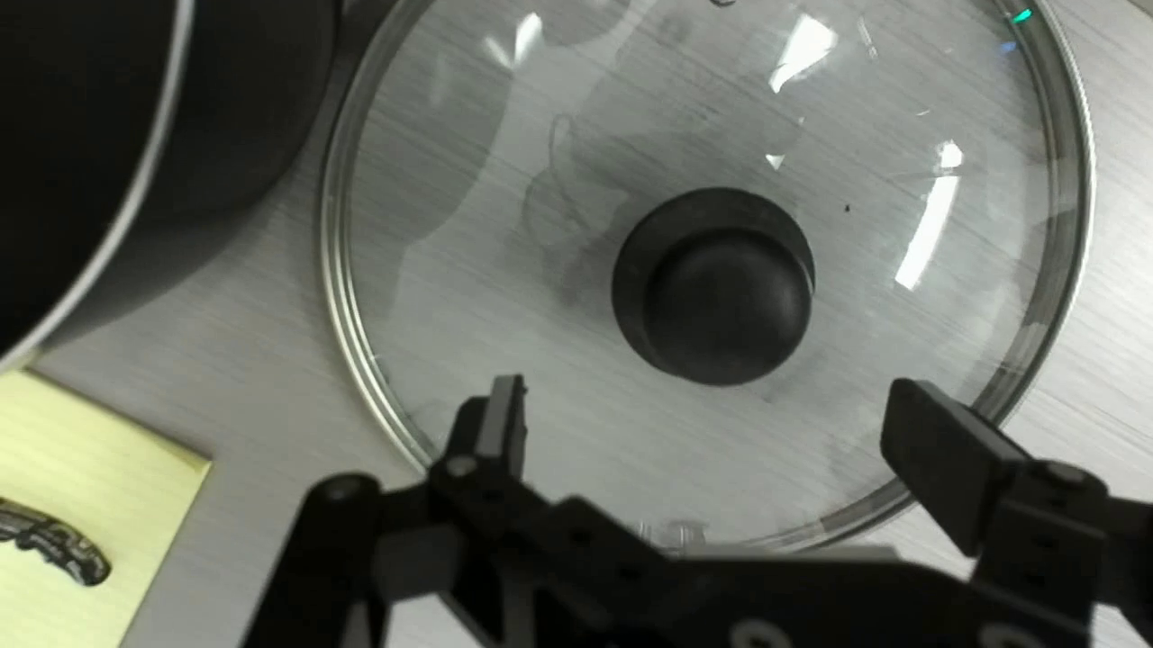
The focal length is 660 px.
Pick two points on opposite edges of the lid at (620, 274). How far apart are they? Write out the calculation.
True size ≈ 26.5 cm
Edges: (326, 274), (1078, 274)
Apparent size = 1078 - 326 = 752 px
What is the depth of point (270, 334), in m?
0.25
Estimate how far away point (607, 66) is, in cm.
21.6
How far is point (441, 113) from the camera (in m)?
0.22
